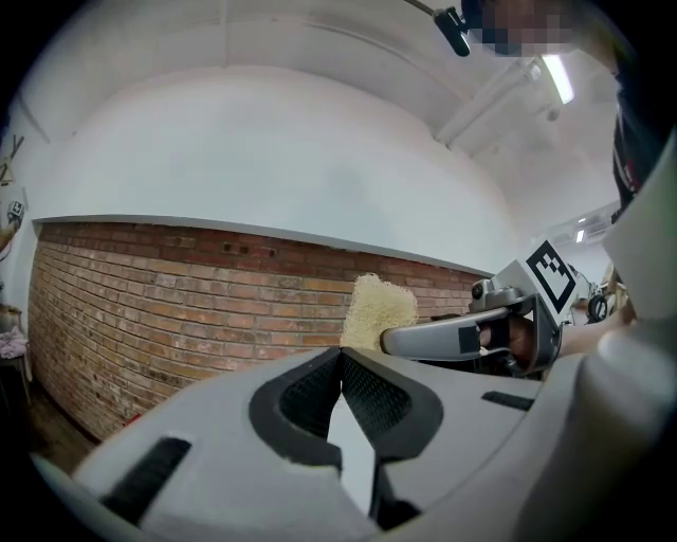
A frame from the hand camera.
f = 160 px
(1) Compute the depth of the point at (217, 329) in camera coordinates. In centimeters, please. Don't use digits.
Solution: Fifty-two centimetres
(2) distance from camera to the point at (272, 209)? In centimeters, please. Don't use digits.
Solution: Fifty-five centimetres
(3) I need to know which of the point at (455, 304) and the point at (202, 308) is farther from the camera.
Solution: The point at (455, 304)
(4) Next: the point at (322, 220) or the point at (421, 166), which is closer to the camera?
Solution: The point at (322, 220)
